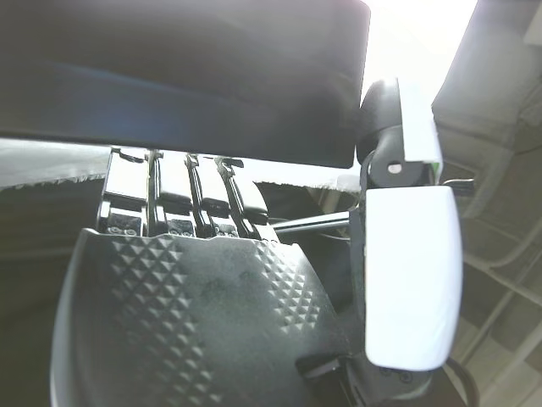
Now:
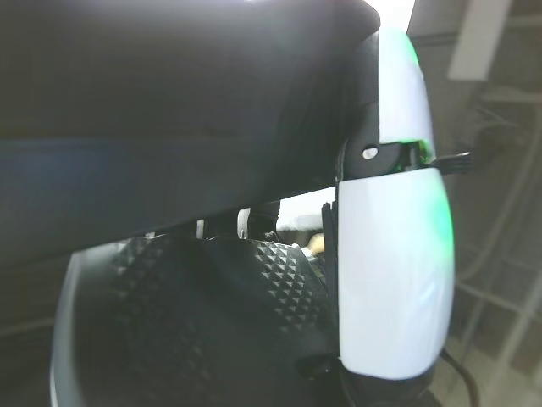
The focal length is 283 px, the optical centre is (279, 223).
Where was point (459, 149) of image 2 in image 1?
[519, 129]
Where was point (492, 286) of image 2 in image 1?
[524, 279]
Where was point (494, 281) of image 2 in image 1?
[528, 275]
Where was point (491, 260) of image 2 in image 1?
[529, 253]
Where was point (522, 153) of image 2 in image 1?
out of view
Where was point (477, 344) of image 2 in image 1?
[495, 335]
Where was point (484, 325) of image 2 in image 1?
[508, 317]
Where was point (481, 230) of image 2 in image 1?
[525, 220]
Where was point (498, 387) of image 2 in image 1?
[509, 379]
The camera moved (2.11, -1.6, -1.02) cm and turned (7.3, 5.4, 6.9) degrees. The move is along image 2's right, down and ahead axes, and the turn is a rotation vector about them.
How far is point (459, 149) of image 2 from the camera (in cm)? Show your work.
In image 1: (519, 129)
Lens distortion: too large to triangulate
Depth ~ 203.3 cm
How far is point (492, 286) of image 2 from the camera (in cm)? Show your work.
In image 1: (524, 279)
Lens distortion: too large to triangulate
Depth ~ 214.6 cm
